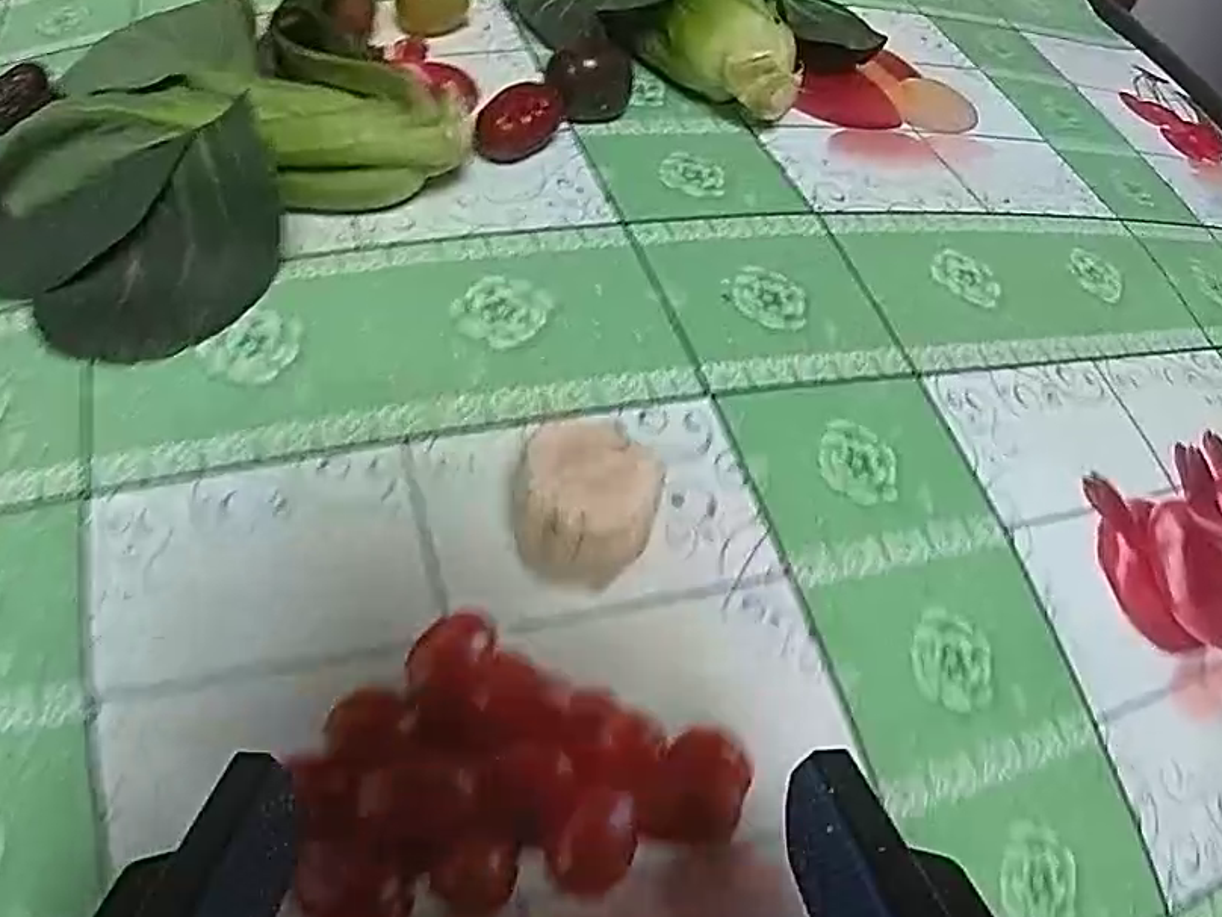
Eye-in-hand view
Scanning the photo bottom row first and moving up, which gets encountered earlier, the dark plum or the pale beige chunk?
the pale beige chunk
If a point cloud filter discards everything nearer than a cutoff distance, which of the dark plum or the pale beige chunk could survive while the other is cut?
the dark plum
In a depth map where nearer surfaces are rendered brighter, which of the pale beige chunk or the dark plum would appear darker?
the dark plum
